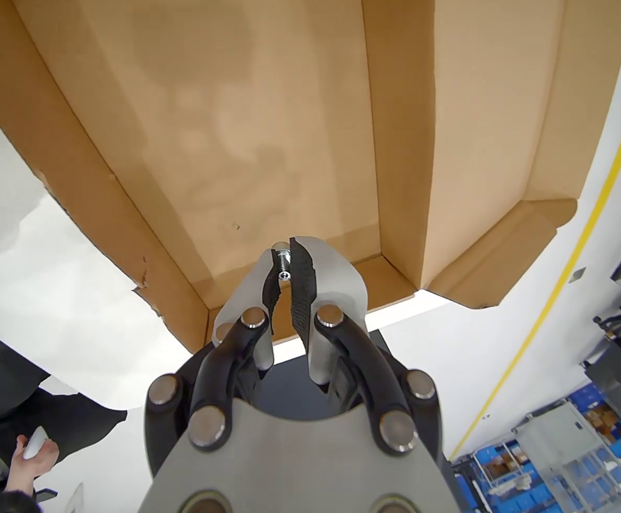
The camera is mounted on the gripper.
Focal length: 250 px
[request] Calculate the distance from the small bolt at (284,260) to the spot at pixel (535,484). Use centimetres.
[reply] 649.6 cm
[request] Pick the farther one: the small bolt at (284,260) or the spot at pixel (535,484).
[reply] The spot at pixel (535,484)
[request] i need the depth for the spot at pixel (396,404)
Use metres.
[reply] 0.063 m
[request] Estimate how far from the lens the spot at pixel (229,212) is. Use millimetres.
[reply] 217 mm
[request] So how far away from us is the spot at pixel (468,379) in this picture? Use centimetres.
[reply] 247.0 cm
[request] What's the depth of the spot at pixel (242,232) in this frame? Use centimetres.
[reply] 23.1 cm
